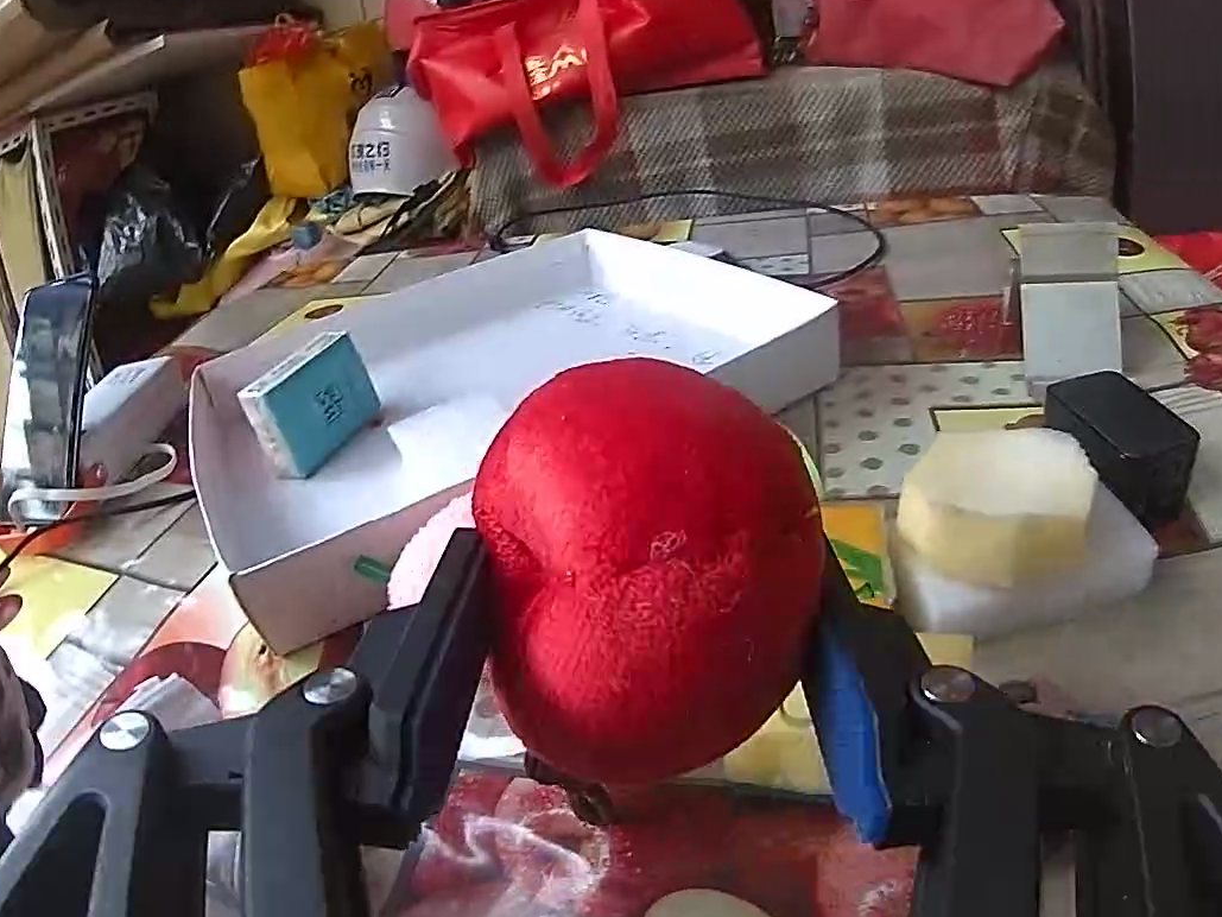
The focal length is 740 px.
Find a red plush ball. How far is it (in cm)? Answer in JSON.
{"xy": [649, 586], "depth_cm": 8.6}
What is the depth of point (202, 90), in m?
1.127
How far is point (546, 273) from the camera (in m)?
0.531
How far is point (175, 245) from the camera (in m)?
0.974
